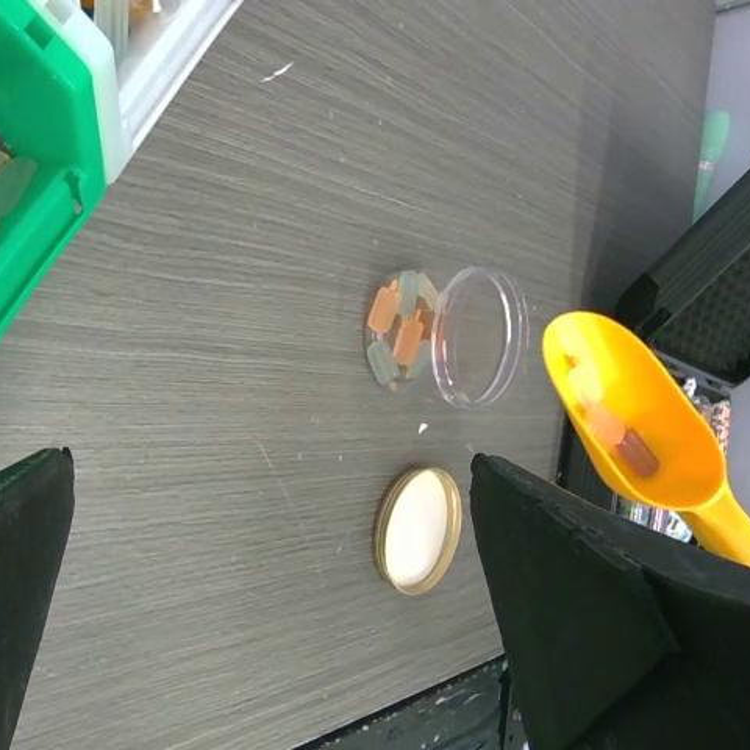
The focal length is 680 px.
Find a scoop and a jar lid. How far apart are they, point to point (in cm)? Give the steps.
Scoop: at (610, 375), depth: about 36.5 cm
Jar lid: at (416, 535), depth: about 45.8 cm
Difference in the image plane: about 13.8 cm
Depth difference = 45.8 - 36.5 = 9.3 cm
Straight-line distance = sqrt(difference in the image plane^2 + depth difference^2) = sqrt(13.8^2 + 9.3^2) = 16.6 cm
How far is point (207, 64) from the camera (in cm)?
31.3
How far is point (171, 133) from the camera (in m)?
0.303
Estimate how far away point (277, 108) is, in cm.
34.6
